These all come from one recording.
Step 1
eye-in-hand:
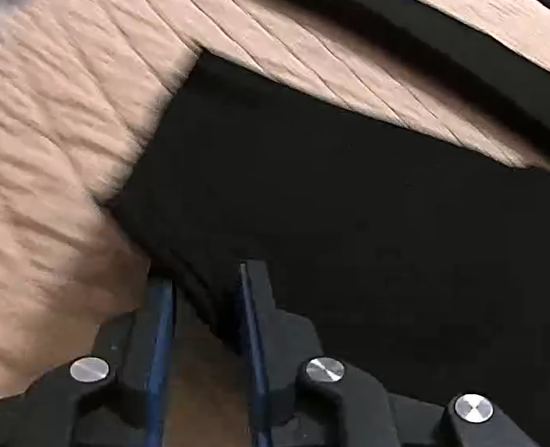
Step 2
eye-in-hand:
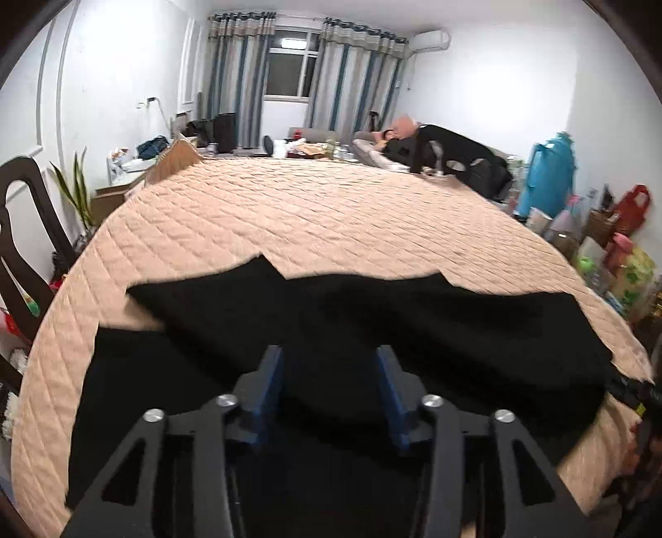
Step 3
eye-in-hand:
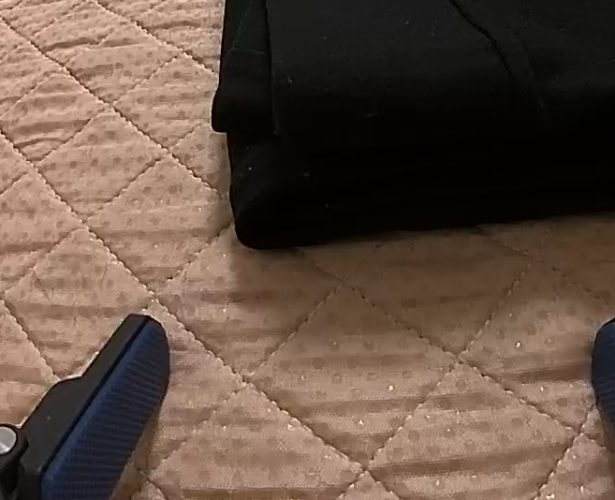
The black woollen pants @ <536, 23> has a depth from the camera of 5.0 in.
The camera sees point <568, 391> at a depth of 4.3 in.
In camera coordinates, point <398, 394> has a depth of 4.5 in.
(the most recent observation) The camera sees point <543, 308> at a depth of 4.7 in.
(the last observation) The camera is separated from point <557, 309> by 4.7 in.
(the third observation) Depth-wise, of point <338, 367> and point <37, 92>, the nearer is point <338, 367>.
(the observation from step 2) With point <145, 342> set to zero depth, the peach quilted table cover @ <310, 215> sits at 8.2 in.
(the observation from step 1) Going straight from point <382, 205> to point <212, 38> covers 5.6 in.
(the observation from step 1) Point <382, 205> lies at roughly 8.5 in from the camera.
